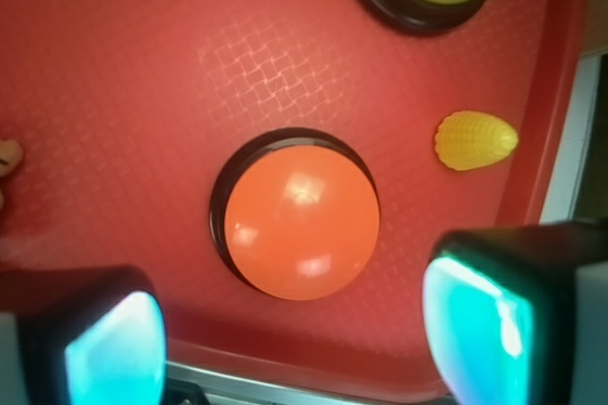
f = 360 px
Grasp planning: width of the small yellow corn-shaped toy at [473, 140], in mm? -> approx. 28 mm
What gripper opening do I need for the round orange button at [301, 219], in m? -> approx. 0.067 m
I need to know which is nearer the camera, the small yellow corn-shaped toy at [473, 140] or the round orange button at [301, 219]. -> the round orange button
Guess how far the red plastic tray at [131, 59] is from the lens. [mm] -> approx. 178 mm
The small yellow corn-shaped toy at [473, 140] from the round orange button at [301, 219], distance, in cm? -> approx. 9.6 cm
